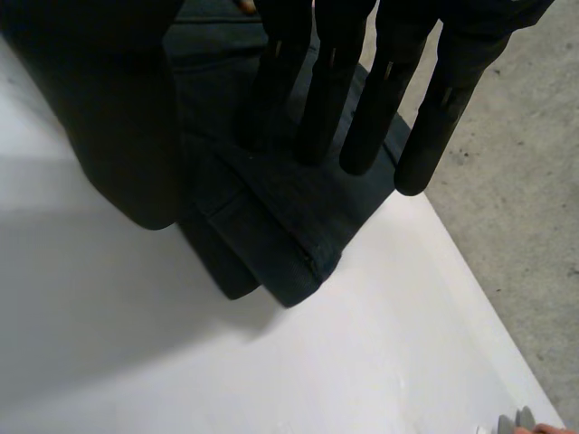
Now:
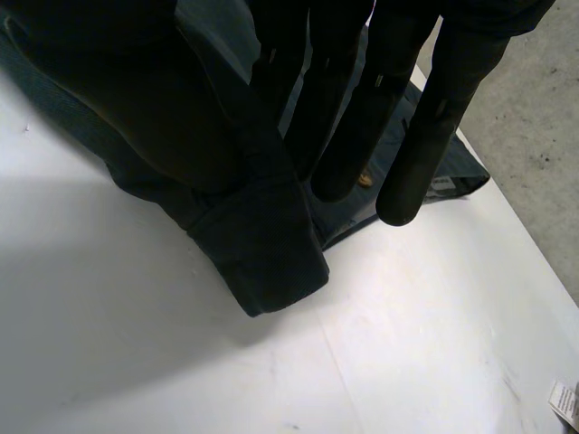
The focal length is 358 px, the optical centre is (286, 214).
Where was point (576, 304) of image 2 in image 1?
[494, 308]
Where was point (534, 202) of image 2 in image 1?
[453, 200]
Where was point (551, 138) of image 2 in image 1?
[470, 132]
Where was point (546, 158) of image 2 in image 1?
[465, 153]
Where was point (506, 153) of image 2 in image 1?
hidden
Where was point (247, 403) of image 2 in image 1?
out of view
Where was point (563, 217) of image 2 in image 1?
[481, 216]
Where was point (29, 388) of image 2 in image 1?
out of view
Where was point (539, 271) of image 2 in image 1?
[459, 278]
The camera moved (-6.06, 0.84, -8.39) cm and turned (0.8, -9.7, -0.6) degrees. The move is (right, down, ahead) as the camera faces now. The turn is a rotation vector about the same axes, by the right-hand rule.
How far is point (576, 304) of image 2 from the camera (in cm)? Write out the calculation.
In image 1: (494, 308)
Lens distortion: small
With the camera's turn undone = (494, 308) rotated by (-0.8, 9.7, 0.6) degrees = (585, 328)
Parallax in y = 328 − 304 = 24 px
Pixels from centre = 328 − 214 = 114 px
Depth = (focal length × move down − pixels from centre × move ahead) ÷ parallax = (358 × 0.84 − 114 × (-8.39)) ÷ 24 = (300.72 − (-956.46)) ÷ 24 = 1257.18 ÷ 24 = 52.4 cm
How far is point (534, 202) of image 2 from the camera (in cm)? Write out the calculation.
In image 1: (453, 200)
Lens distortion: small
With the camera's turn undone = (453, 200) rotated by (-0.8, 9.7, 0.6) degrees = (534, 206)
Parallax in y = 206 − 202 = 4 px, too small to triangulate
Depth ≈ 55.6 cm
